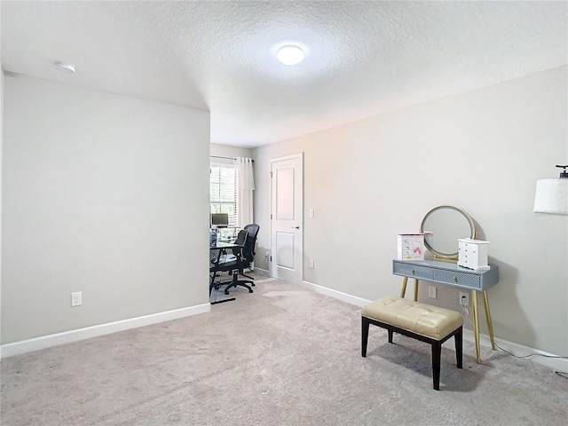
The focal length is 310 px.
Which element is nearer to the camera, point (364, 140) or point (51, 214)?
point (51, 214)

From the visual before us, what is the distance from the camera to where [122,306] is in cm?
315

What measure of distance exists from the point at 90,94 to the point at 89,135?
384 millimetres

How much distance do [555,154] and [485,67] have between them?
89cm

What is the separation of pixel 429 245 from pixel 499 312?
811 mm

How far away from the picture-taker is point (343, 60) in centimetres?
234

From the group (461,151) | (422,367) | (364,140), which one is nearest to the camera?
(422,367)

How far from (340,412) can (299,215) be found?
3205mm

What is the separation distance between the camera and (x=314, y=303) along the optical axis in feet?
13.1

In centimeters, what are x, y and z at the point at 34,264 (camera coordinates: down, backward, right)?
(45, -271, -217)

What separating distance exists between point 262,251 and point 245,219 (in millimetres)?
666

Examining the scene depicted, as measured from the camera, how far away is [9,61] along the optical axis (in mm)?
2385

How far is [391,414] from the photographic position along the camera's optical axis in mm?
1869

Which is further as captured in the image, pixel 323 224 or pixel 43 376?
pixel 323 224

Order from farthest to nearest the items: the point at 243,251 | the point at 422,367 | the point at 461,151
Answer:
1. the point at 243,251
2. the point at 461,151
3. the point at 422,367

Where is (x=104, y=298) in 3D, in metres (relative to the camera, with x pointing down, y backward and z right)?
(0.84, -3.04, -1.76)

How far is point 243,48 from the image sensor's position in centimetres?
215

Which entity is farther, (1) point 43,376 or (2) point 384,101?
(2) point 384,101

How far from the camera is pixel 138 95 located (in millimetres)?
3113

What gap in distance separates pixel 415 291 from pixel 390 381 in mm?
1113

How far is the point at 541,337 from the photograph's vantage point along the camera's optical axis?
8.33 feet

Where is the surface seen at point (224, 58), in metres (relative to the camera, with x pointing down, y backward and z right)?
(-1.14, -2.30, -0.44)

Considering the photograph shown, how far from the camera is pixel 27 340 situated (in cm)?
267
